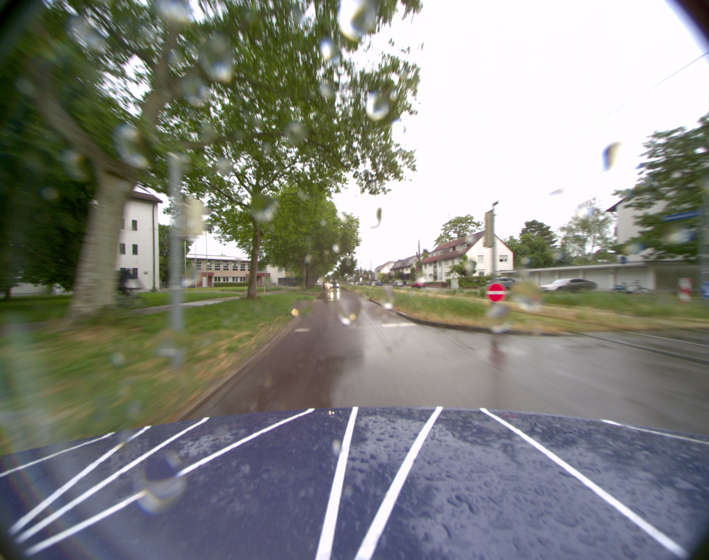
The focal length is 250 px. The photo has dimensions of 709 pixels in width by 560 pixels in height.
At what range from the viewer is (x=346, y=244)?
38.7 meters

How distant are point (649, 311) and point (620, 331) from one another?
4064 mm

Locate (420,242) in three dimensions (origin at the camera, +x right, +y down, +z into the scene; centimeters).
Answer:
(1438, -906, 5572)

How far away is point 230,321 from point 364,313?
19.7ft

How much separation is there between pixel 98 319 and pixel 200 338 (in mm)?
2126

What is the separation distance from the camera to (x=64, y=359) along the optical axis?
4.52 metres

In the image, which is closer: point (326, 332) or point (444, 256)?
point (326, 332)

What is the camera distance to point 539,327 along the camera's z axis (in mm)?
7798

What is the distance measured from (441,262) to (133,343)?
58.6 meters

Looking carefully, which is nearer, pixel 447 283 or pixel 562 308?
pixel 562 308

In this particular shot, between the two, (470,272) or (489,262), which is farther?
(489,262)

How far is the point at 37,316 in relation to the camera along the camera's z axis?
879 centimetres

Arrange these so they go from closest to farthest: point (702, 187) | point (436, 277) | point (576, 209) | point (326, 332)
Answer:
point (326, 332) < point (702, 187) < point (576, 209) < point (436, 277)

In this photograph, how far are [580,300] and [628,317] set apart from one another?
2.79 meters

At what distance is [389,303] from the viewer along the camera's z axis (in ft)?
48.5

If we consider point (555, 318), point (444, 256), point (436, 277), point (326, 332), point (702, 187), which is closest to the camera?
point (326, 332)

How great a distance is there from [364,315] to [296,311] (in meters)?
3.81

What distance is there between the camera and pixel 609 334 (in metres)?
6.81

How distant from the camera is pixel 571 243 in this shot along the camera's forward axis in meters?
41.2

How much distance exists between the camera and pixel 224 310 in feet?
38.2

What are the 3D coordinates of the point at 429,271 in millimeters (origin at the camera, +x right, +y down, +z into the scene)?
(18921, -2986, 64027)

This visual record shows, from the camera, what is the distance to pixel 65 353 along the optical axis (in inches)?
190

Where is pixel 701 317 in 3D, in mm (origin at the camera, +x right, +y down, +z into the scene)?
(11140, 1099, 8021)
